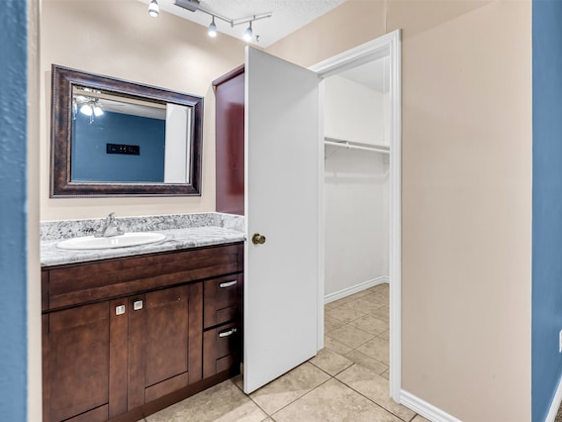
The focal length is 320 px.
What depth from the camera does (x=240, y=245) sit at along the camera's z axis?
207 cm

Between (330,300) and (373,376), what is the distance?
139cm

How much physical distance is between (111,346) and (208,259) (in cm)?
64

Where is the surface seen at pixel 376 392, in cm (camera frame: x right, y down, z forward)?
(59, 112, 194)

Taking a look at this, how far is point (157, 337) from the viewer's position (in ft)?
5.70

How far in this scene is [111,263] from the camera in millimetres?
1585

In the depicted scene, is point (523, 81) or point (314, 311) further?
point (314, 311)

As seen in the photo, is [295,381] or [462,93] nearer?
[462,93]

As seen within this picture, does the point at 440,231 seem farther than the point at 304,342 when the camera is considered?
No

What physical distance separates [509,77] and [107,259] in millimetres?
2048

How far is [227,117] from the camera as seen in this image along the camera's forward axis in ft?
7.91

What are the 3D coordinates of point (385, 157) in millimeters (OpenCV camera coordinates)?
(1377, -710, 4146)

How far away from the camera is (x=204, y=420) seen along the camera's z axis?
1.73 metres

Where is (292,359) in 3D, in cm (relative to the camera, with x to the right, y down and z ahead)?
(8, 103, 222)

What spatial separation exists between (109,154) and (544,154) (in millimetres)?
2474

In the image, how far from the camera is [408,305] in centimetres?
180

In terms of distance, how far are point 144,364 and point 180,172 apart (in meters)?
1.30

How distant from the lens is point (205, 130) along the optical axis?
2.51m

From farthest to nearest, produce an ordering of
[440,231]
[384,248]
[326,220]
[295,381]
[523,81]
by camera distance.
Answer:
[384,248] → [326,220] → [295,381] → [440,231] → [523,81]

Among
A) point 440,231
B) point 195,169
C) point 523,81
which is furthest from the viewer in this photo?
point 195,169

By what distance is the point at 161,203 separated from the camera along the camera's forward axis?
2323mm

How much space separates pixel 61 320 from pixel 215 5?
6.92ft

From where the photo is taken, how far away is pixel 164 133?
2325 mm
